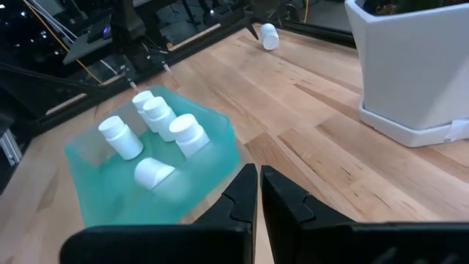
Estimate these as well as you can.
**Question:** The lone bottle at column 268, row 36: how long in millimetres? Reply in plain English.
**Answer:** Probably 68 mm.

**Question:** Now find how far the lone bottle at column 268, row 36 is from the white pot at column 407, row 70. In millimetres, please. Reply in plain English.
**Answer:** About 385 mm, straight-line.

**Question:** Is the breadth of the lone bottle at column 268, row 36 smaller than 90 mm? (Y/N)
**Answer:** Y

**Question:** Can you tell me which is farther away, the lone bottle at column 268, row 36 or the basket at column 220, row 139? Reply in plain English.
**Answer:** I think the lone bottle.

